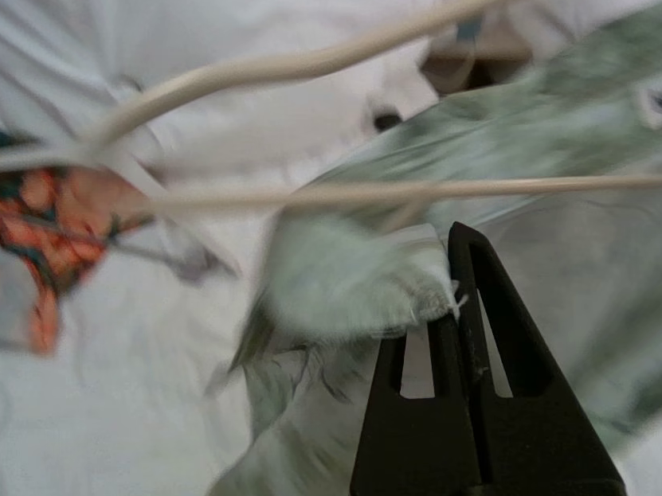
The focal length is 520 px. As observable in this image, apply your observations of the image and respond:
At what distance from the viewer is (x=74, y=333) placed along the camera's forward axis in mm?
646

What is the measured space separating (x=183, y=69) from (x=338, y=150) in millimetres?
285

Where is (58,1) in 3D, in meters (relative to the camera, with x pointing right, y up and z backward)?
(-0.343, 0.313, -0.714)

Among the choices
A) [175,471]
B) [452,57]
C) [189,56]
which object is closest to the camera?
[175,471]

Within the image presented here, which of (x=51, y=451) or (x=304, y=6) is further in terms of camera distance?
(x=304, y=6)

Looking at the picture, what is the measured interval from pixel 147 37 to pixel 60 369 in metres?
0.443

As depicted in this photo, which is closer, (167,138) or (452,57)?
(167,138)

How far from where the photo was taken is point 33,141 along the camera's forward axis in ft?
2.532

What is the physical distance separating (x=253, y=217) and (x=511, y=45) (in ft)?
3.692

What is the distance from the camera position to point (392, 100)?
41.39 inches

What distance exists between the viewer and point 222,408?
0.597 m

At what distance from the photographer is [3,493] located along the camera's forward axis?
524 mm

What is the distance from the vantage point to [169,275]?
28.18 inches

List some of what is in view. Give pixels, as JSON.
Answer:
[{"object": "shirt", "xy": [350, 275]}]

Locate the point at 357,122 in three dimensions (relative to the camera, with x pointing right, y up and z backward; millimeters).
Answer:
(49, 225, -935)

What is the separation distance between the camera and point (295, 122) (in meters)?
0.837

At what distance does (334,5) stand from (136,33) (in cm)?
29.3

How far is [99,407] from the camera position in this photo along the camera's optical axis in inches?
23.19
